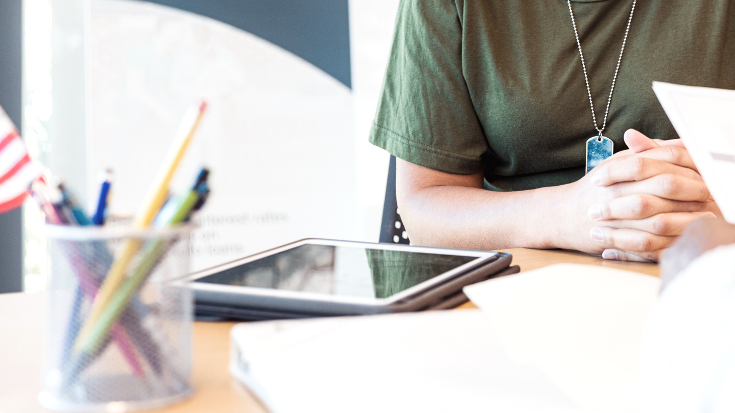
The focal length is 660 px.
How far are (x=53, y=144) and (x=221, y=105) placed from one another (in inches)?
17.7

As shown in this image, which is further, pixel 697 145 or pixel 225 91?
pixel 225 91

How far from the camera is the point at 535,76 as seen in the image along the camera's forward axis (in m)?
0.90

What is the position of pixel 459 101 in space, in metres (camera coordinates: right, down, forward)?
(0.13, -0.15, 0.93)

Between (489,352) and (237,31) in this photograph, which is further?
(237,31)

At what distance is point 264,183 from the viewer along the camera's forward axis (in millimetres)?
1946

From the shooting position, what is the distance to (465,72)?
0.92 m

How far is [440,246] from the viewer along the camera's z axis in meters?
0.85

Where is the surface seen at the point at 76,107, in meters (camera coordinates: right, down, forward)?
(-0.77, -0.26, 1.76)

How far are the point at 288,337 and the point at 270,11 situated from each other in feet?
5.78

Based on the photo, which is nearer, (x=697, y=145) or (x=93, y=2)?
(x=697, y=145)

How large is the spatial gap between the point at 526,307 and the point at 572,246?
0.41 metres

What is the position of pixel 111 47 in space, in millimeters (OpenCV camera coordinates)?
(-662, -412, 1720)

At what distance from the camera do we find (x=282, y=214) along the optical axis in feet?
6.43

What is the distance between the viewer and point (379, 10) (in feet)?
6.88

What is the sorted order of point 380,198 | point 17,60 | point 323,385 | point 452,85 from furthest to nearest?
point 380,198
point 17,60
point 452,85
point 323,385

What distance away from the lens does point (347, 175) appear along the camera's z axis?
2063mm

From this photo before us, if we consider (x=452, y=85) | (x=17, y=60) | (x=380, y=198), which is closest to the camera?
(x=452, y=85)

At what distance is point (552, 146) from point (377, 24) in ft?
4.28

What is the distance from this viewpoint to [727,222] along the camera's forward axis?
0.24 meters

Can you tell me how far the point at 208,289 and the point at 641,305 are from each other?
252 millimetres

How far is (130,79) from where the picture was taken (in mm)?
1738

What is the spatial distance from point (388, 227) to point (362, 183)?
43.3 inches
